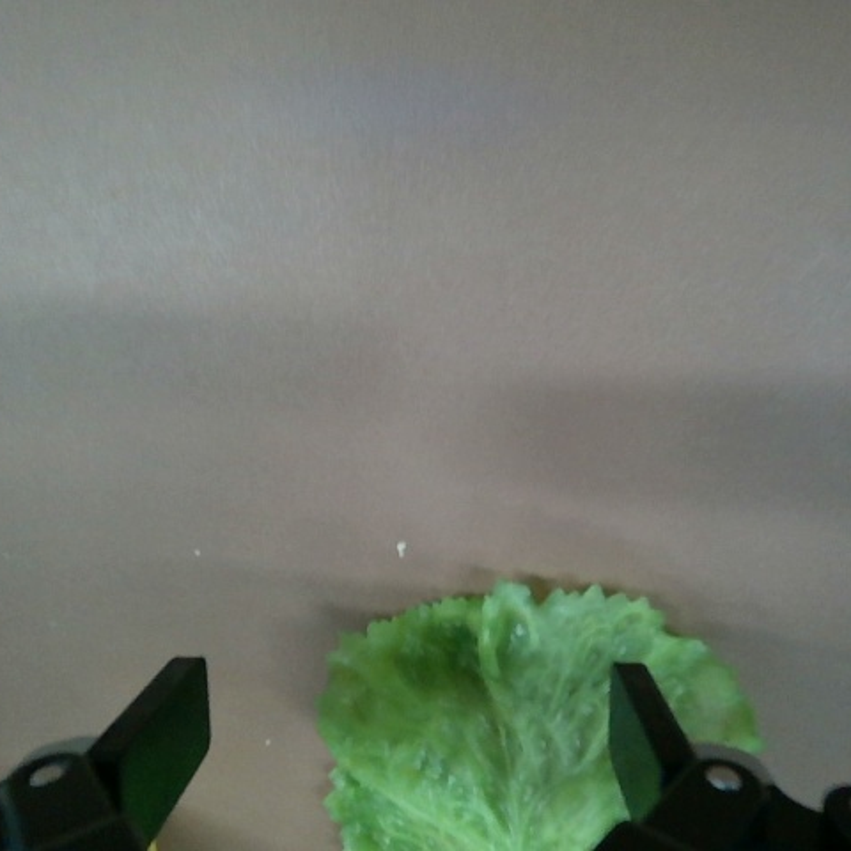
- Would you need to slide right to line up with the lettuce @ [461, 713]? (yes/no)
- yes
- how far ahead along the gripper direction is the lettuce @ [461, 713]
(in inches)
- 0.5 inches
